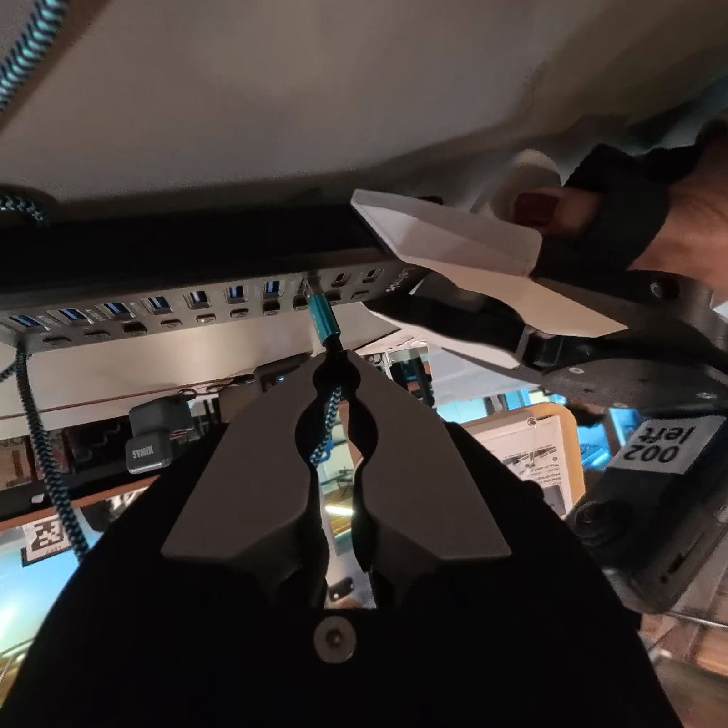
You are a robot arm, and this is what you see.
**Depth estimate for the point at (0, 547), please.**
130.1 centimeters.

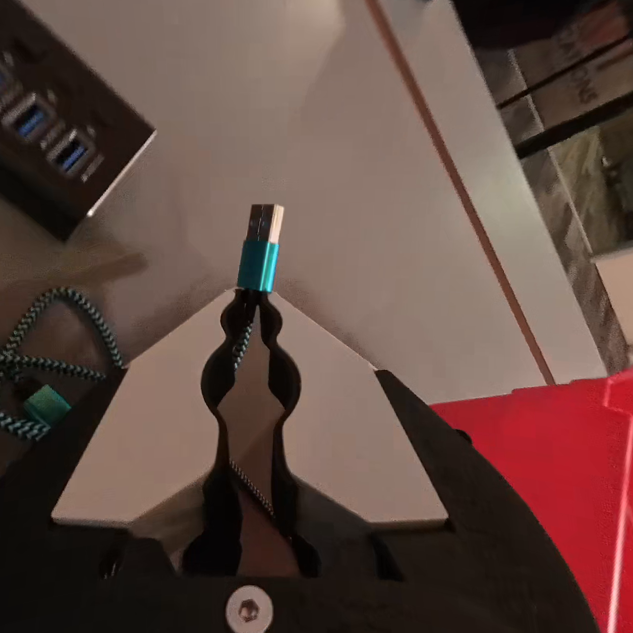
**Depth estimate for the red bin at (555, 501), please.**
16.5 centimeters.

